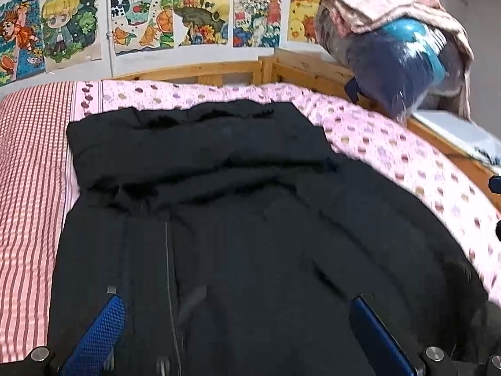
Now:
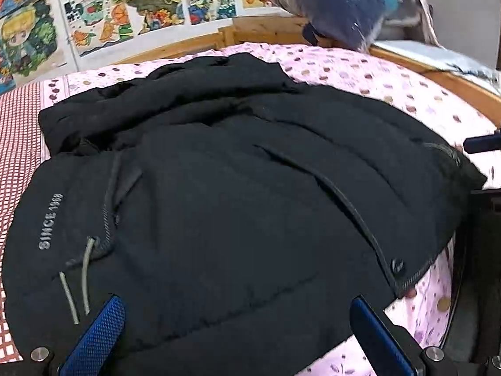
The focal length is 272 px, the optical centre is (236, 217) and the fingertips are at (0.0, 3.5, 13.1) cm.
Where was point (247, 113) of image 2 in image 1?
[290, 190]
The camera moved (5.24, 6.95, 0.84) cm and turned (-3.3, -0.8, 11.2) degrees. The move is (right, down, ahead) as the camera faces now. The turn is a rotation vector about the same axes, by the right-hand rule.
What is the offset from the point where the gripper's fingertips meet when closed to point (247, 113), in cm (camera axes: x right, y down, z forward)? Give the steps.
Match in image 1: (290, 190)
Lens distortion: too large to triangulate
Depth by eye ~ 31.8 cm
Right of the camera ~ 1.3 cm
Down from the camera ~ -12.7 cm
From the fingertips = (right, down, depth) - fingertips = (1.3, -12.7, 31.8) - (0.0, 3.5, 13.1) = (1.3, -16.2, 18.7) cm
Between the fingers? no
